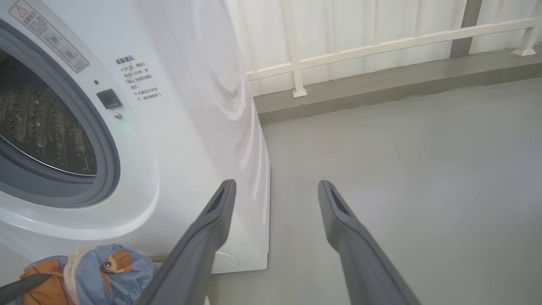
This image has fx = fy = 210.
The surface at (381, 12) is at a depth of 78.2 cm.
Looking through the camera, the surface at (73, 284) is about 22.3 cm away.
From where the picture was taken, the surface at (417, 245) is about 42.7 cm away.
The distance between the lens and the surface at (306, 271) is 44.4 cm.
